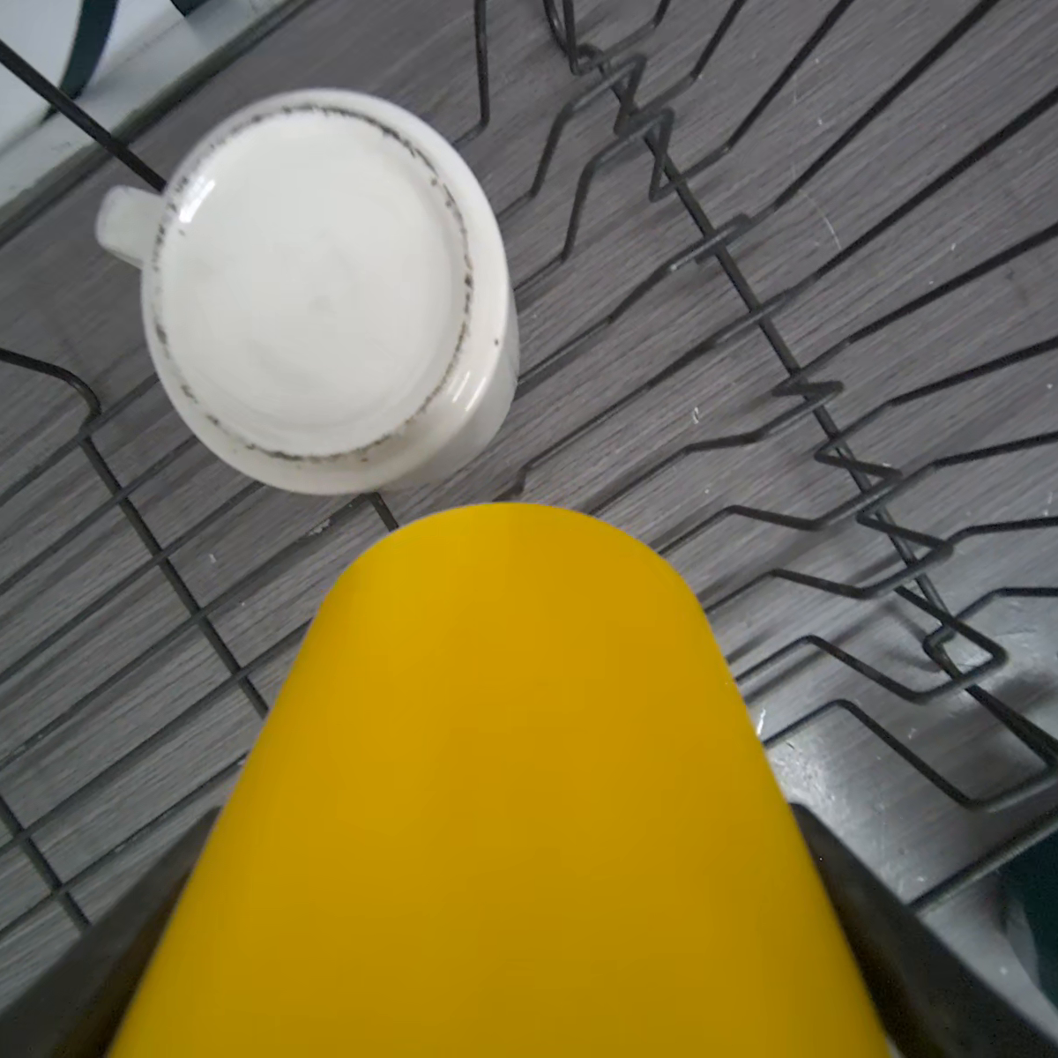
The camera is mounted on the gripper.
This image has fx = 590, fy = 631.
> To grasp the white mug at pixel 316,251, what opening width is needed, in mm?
About 77 mm.
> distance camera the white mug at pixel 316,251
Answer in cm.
About 12.2 cm.
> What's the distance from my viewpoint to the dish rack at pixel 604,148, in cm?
About 22.3 cm.
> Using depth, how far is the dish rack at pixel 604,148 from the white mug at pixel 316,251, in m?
About 0.149 m.
